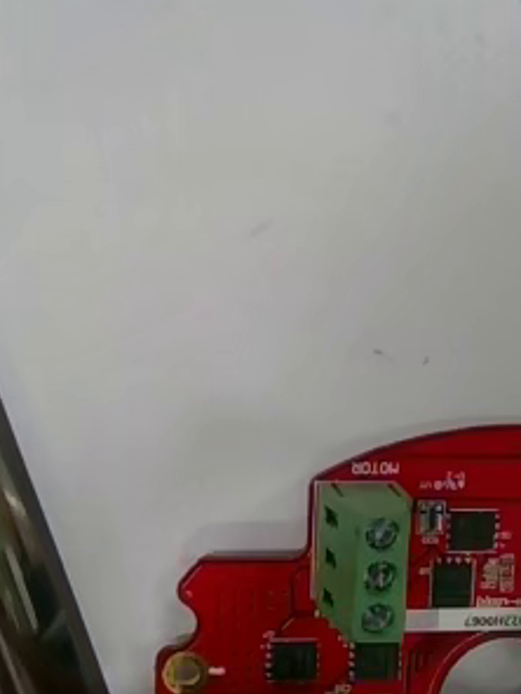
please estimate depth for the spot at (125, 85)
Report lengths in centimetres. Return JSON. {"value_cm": 10.5}
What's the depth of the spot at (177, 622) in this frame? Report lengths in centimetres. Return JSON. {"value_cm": 11.9}
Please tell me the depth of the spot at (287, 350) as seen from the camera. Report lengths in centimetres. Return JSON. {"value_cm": 11.3}
